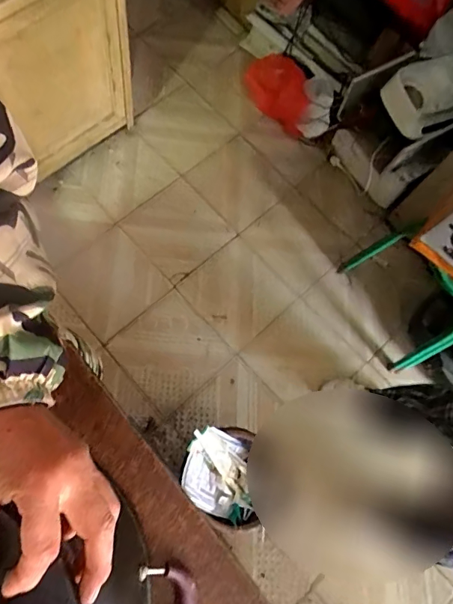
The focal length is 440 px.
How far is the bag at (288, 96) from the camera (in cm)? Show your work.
Edges: (245, 70), (329, 127)
Actual size ≈ 30.3 cm
Size in pixels = √((329 − 245)² + (127 − 70)²) = 102 px
Distance from the camera = focal length × actual size ÷ size in pixels = 440 × 30.3 ÷ 102 = 130.7 cm
